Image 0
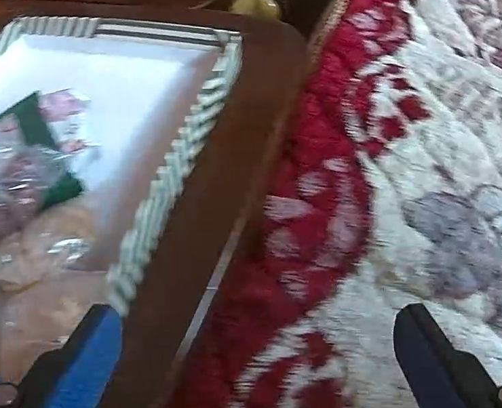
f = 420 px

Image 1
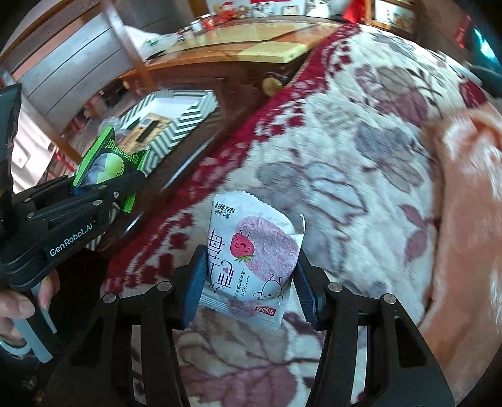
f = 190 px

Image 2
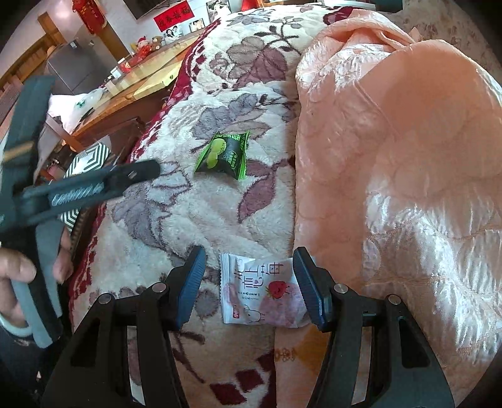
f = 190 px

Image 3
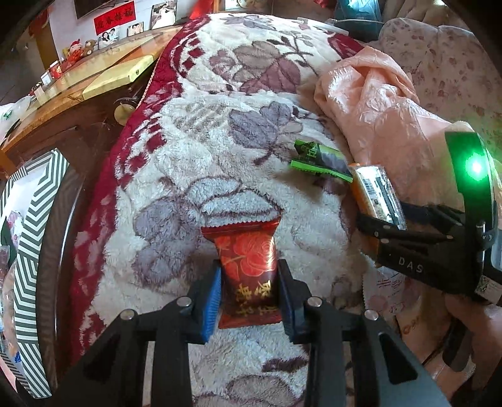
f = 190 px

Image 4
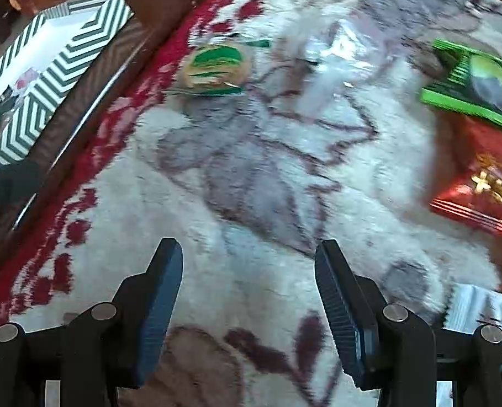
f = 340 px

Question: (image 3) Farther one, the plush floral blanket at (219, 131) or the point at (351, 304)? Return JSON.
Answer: {"value": "plush floral blanket at (219, 131)"}

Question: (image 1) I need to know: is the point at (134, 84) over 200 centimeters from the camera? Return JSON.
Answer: {"value": false}

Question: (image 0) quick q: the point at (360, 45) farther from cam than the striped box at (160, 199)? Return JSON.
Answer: {"value": true}

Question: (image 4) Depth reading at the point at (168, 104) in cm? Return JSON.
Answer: {"value_cm": 24.7}

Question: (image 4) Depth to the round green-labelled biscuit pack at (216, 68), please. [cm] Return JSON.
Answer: {"value_cm": 20.8}

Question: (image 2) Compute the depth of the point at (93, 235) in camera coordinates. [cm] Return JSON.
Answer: {"value_cm": 25.8}

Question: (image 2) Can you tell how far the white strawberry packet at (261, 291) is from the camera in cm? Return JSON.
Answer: {"value_cm": 13.3}

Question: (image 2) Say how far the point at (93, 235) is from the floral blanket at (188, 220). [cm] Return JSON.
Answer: {"value_cm": 22.4}

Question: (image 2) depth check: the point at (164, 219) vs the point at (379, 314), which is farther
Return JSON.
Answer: {"value": "point at (164, 219)"}

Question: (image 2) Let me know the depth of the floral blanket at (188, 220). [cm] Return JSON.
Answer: {"value_cm": 19.7}

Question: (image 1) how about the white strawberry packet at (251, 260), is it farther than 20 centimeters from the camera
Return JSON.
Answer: {"value": false}

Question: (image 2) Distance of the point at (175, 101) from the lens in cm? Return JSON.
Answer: {"value_cm": 37.8}

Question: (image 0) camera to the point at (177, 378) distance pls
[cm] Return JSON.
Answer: {"value_cm": 19.4}

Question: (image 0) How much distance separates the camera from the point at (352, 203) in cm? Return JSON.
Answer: {"value_cm": 26.5}

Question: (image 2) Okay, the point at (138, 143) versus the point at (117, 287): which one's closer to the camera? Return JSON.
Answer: {"value": "point at (117, 287)"}

